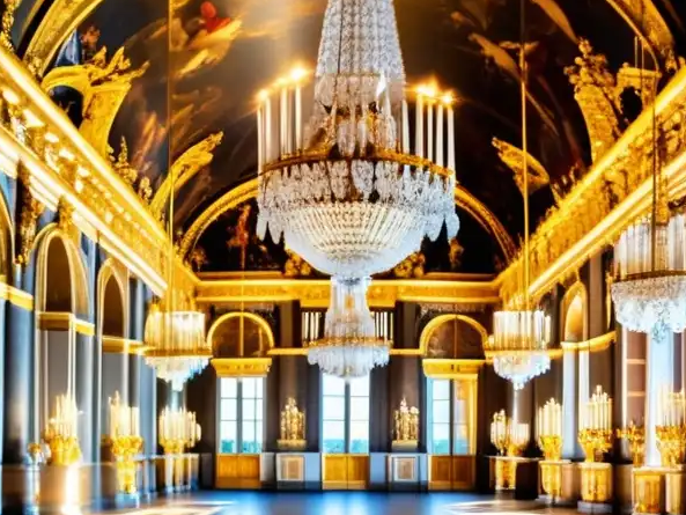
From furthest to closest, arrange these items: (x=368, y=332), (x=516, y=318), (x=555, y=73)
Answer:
(x=368, y=332)
(x=555, y=73)
(x=516, y=318)

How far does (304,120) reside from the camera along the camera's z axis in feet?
71.2

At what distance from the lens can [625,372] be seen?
19471 millimetres

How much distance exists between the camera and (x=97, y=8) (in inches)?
714

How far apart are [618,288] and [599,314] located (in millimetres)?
9634

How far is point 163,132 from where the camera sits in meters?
24.6

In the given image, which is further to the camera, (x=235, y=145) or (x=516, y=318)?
(x=235, y=145)

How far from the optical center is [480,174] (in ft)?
97.6

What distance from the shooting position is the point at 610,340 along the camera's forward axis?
2096 cm

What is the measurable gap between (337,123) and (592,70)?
9.93m

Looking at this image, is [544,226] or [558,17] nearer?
[558,17]

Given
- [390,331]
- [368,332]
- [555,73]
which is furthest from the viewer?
[390,331]

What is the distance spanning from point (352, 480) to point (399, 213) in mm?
22103

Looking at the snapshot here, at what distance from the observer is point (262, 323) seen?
106ft

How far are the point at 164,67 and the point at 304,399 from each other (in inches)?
506

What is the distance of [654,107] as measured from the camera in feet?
52.1

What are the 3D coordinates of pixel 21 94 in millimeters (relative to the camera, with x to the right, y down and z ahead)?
(-4443, -2249, 16042)

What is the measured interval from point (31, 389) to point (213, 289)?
49.1 feet

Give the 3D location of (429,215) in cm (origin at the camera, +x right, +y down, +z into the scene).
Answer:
(83, -40, 1112)

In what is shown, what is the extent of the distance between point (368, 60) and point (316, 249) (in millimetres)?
1846

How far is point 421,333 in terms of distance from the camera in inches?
1274

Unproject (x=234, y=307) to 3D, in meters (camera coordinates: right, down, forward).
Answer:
(-3.07, 1.41, 32.48)
